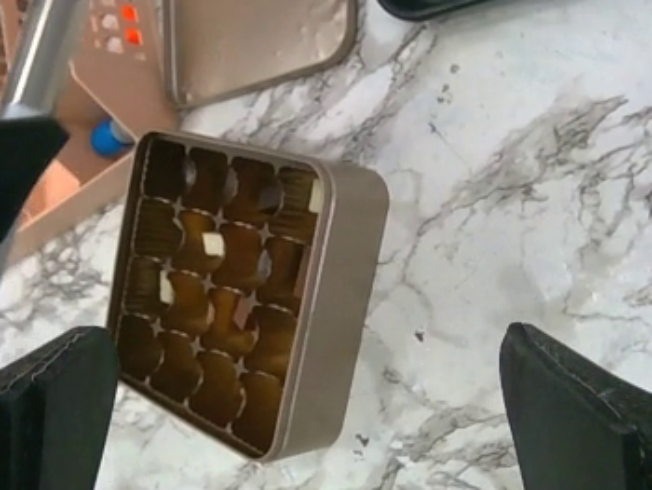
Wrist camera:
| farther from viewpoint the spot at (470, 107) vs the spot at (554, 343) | the spot at (470, 107) |
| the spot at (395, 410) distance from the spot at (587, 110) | 20.4 cm |
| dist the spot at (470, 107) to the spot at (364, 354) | 16.4 cm |
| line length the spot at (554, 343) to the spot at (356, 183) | 30.5 cm |
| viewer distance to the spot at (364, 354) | 45.8 cm |
